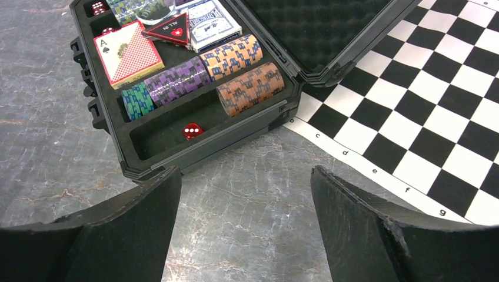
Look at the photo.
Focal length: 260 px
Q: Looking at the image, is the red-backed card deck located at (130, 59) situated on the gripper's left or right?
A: left
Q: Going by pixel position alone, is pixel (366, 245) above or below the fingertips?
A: below
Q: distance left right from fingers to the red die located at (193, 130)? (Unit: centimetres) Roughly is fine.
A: 6 centimetres to the left
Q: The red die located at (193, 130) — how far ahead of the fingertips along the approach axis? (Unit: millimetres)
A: 99 millimetres
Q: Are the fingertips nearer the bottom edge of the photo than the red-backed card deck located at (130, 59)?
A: yes
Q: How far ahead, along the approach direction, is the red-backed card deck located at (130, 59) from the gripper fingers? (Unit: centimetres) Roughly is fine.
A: 19 centimetres
